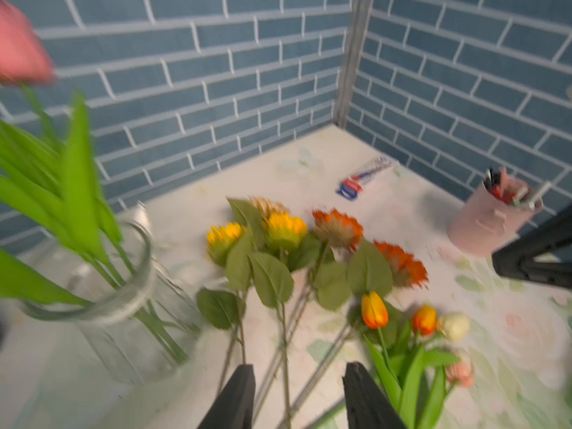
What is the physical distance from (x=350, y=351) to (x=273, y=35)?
1.866 feet

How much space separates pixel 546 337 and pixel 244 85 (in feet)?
2.27

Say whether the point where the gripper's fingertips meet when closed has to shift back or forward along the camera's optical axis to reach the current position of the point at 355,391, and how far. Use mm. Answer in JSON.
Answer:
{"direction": "back", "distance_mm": 19}

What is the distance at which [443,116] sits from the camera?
22.17 inches

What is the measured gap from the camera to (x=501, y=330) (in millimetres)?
352

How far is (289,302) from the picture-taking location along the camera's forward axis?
0.37m

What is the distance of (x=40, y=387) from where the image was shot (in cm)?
28.8

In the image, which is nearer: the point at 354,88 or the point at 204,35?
the point at 204,35

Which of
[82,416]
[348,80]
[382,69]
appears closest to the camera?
[82,416]

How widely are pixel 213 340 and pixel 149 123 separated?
364 millimetres

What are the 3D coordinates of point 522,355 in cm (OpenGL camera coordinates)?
(35.6, -19.8, -32.8)

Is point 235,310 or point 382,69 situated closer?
point 235,310

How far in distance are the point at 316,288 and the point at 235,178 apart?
0.30 meters

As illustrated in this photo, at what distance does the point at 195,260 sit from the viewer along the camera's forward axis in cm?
40.8

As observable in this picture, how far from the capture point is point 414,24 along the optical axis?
54.5 cm

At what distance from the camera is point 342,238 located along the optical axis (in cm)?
39.6

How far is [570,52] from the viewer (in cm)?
38.0

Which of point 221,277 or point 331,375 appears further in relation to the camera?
point 221,277

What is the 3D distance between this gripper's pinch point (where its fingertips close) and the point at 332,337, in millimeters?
276

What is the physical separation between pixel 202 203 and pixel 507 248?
18.33 inches

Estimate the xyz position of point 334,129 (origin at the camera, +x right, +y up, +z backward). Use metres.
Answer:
(0.146, 0.234, -0.727)

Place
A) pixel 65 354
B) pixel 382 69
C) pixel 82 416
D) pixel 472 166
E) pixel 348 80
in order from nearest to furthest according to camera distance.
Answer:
pixel 82 416 → pixel 65 354 → pixel 472 166 → pixel 382 69 → pixel 348 80

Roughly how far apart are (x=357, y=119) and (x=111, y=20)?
2.019ft

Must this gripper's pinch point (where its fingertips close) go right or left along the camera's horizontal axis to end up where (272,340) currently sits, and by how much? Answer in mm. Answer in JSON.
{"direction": "left", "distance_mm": 24}

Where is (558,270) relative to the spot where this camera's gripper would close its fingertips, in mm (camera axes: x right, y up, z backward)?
(169, 22, -50)

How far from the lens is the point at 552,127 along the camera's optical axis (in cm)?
42.3

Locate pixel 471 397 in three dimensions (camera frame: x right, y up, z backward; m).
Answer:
(0.248, -0.229, -0.294)
